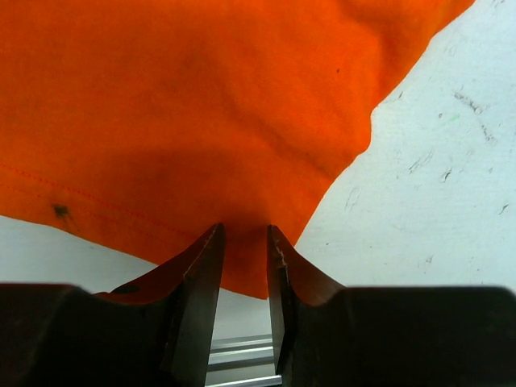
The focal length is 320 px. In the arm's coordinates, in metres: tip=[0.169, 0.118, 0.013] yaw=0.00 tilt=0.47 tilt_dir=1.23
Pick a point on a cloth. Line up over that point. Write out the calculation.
Cloth: at (160, 120)
Going straight down, the gripper lands at: (244, 230)
Gap right in the image ≈ -0.032 m
Gap up in the image ≈ 0.054 m
Image right, in the arm's axes = (cos(yaw), sin(yaw)) = (cos(0.00), sin(0.00)) = (1.000, 0.000)
Image up, in the arm's axes = (-sin(yaw), cos(yaw)) = (0.000, 1.000)
Move = gap right × image right + gap up × image up = -0.032 × (1.000, 0.000) + 0.054 × (0.000, 1.000) = (-0.032, 0.054) m
Target = tip + move = (0.169, 0.118) + (-0.032, 0.054) = (0.137, 0.172) m
Length of the move = √((-0.032)² + 0.054²) = 0.063 m
Lined up before the move (within 0.02 m)? 0.063 ≥ 0.02, so no
